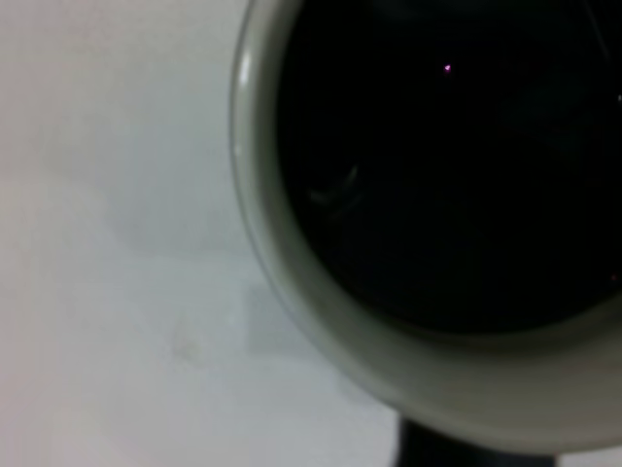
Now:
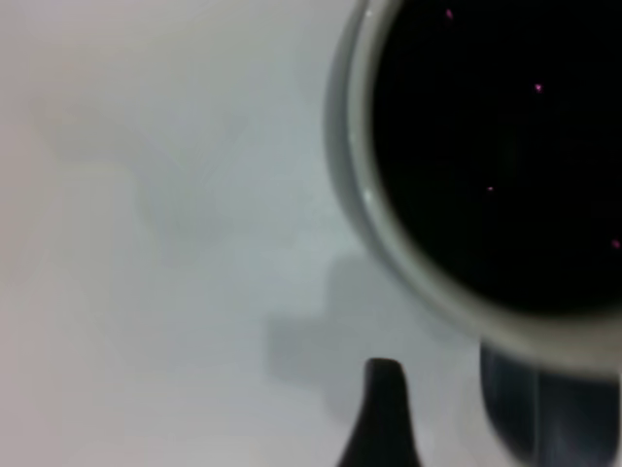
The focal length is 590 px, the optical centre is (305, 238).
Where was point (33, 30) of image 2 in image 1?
out of view
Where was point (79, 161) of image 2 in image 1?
out of view
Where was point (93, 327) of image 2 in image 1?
out of view
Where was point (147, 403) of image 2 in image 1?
out of view
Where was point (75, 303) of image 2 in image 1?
out of view
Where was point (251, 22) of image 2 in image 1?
out of view
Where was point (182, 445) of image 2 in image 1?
out of view
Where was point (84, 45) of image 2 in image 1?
out of view
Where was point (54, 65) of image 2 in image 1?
out of view
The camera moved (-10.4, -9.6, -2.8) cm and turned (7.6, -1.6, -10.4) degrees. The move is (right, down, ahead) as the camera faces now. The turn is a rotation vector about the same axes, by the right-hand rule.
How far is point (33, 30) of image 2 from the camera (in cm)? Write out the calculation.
In image 1: out of view, so can't triangulate
Depth ≈ 20.3 cm
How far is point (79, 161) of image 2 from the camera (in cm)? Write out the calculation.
In image 1: out of view, so can't triangulate
Depth ≈ 20.9 cm
